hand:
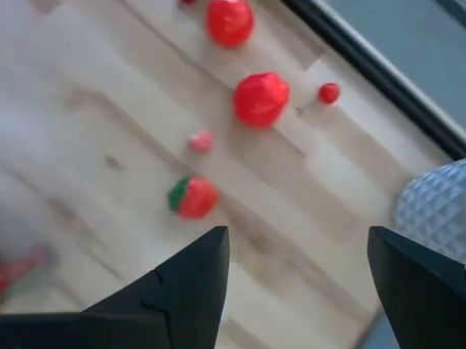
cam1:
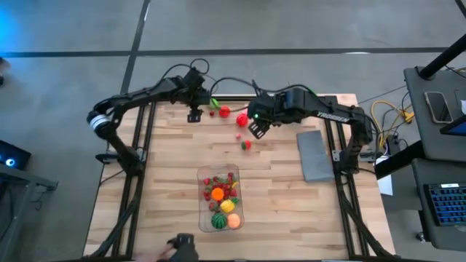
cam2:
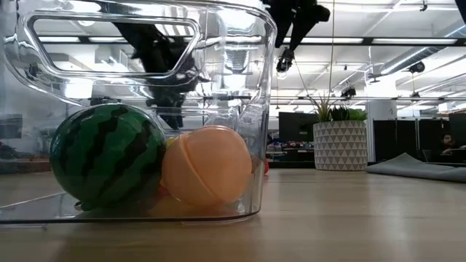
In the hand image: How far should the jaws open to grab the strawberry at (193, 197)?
roughly 4.3 centimeters
